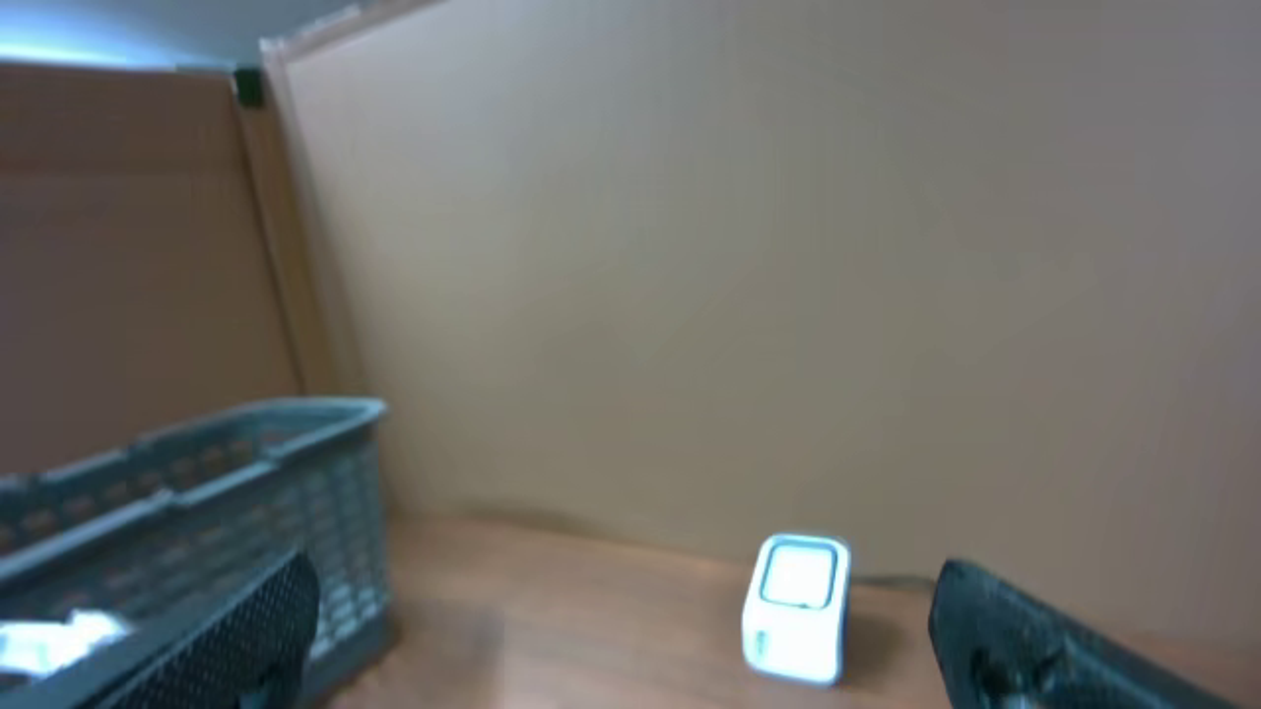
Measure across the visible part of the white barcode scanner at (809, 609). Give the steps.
True size ≈ 9.2 cm
Opposite edges: (746, 604), (846, 612)
Size in the image = sqrt((846 - 746)^2 + (612 - 604)^2) = 100 px
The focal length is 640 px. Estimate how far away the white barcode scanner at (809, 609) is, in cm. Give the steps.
Distance = focal length * true size / size in the image = 640 * 9.2 / 100 = 58.9 cm
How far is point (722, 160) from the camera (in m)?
0.68
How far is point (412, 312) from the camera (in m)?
1.01
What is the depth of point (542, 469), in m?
0.95
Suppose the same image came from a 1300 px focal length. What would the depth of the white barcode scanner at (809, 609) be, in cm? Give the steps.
Distance = focal length * true size / size in the image = 1300 * 9.2 / 100 = 119.6 cm
